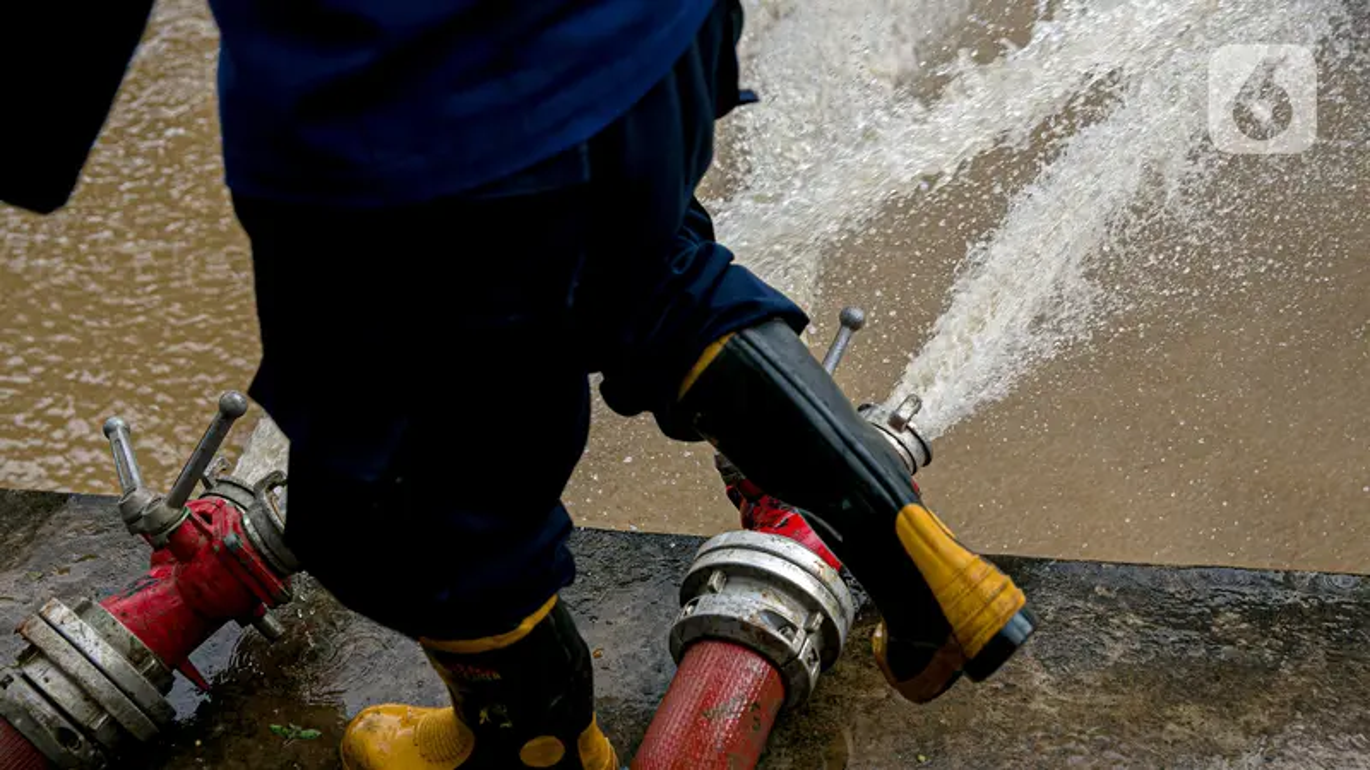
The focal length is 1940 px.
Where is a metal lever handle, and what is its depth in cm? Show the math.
Pixel: (206, 449)
Opposite edges: (170, 509), (240, 394)
Size in pixels = √((240 - 170)² + (509 - 394)²) = 135 px
Real size ≈ 10.9 cm
Depth = focal length × real size / size in pixels = 1940 × 10.9 / 135 = 156.6 cm
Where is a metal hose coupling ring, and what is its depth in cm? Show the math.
Pixel: (766, 606)
Opposite edges: (689, 572), (845, 640)
Size in pixels = √((845 - 689)² + (640 - 572)²) = 170 px
Real size ≈ 13.9 cm
Depth = focal length × real size / size in pixels = 1940 × 13.9 / 170 = 158.6 cm
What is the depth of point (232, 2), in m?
1.20
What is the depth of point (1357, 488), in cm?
229.3
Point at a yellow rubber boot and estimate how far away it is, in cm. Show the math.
Pixel: (857, 507)
Opposite edges: (716, 343), (994, 668)
Size in pixels = √((994 - 716)² + (668 - 343)²) = 428 px
Real size ≈ 30.6 cm
Depth = focal length × real size / size in pixels = 1940 × 30.6 / 428 = 138.7 cm
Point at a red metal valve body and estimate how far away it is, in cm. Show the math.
Pixel: (197, 586)
Opposite edges: (142, 642), (245, 538)
Size in pixels = √((245 - 142)² + (642 - 538)²) = 146 px
Real size ≈ 12.3 cm
Depth = focal length × real size / size in pixels = 1940 × 12.3 / 146 = 163.4 cm
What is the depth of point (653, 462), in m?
2.33
